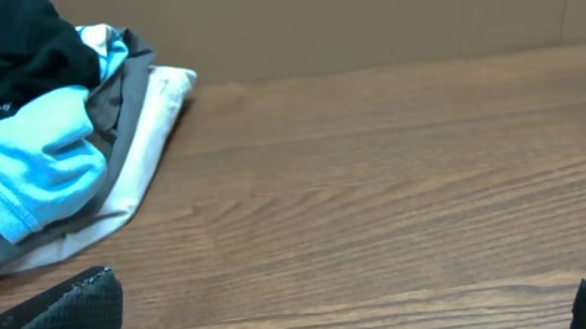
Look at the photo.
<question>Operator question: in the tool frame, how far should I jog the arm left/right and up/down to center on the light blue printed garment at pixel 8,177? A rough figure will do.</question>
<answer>left 22 cm and down 9 cm</answer>
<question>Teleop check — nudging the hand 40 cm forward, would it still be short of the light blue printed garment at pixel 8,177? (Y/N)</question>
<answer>N</answer>
